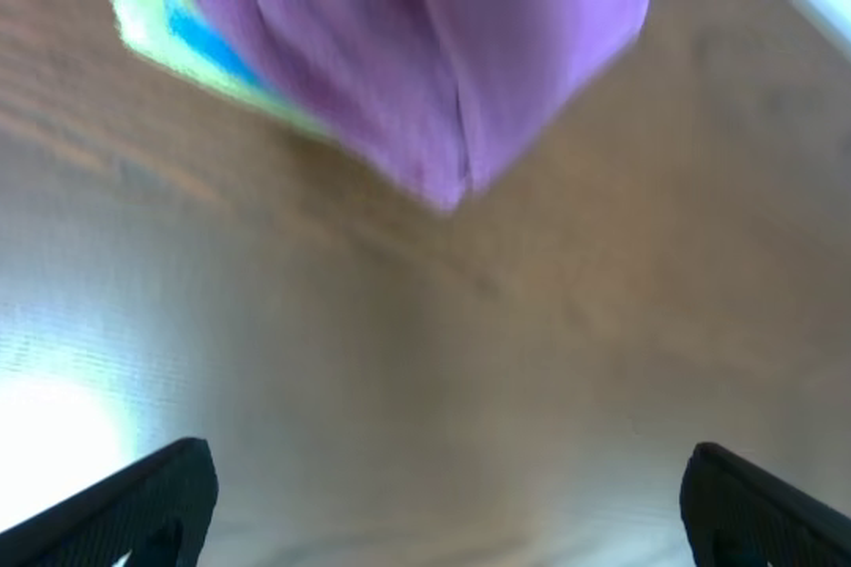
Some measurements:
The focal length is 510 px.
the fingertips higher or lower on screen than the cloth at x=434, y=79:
lower
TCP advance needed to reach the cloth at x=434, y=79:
6.9 in
